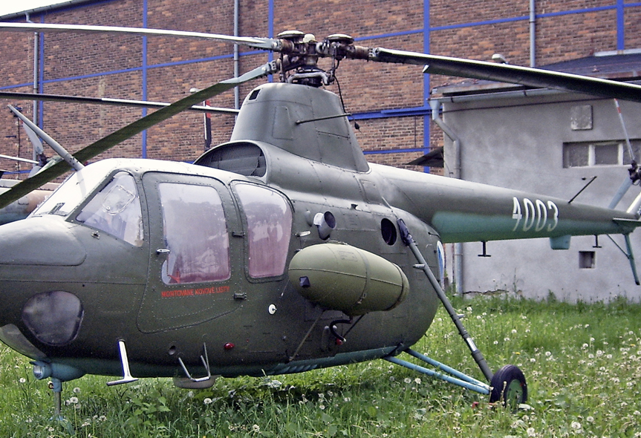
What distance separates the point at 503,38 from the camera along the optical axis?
61.5 feet

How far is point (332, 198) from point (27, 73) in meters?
22.0

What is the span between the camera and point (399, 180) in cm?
741

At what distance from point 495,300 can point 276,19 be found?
11.6 m

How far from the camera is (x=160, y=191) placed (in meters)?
5.15

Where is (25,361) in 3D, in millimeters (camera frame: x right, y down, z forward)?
(-3091, 1492, 7804)

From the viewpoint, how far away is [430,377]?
24.5ft

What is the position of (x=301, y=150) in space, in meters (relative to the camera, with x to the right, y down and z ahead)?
(-0.17, -0.60, 6.61)

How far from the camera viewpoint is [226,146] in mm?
6452

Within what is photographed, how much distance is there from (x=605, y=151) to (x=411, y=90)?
699 cm

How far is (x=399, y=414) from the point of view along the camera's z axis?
5.93 meters

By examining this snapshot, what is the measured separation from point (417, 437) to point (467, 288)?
9.30 metres

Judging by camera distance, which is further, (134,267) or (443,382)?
(443,382)

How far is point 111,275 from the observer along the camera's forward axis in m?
4.78

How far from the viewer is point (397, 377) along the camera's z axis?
758 centimetres

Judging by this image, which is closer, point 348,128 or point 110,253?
point 110,253

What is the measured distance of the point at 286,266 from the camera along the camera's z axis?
5.79 m

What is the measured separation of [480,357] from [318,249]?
6.87ft

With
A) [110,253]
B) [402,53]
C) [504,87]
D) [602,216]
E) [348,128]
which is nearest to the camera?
[110,253]

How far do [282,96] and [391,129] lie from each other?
13.6m

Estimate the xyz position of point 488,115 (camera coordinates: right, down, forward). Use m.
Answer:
(3.12, -1.93, 14.31)

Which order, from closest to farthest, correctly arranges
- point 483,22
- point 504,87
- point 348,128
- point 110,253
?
point 110,253
point 348,128
point 504,87
point 483,22

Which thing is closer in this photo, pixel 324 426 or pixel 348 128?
pixel 324 426
